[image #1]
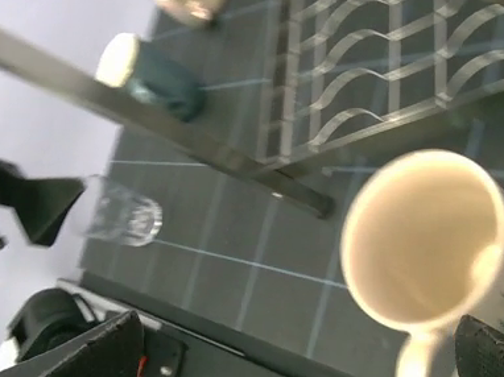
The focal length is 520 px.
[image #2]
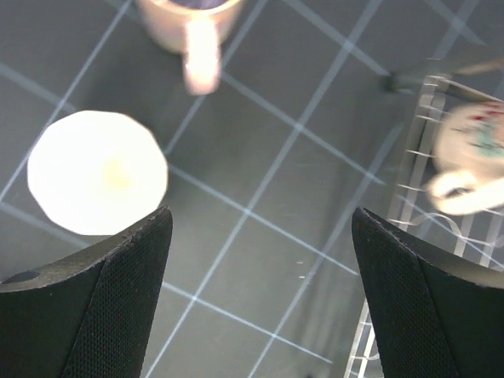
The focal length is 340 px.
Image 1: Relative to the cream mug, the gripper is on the left.
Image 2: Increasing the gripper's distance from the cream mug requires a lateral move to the left.
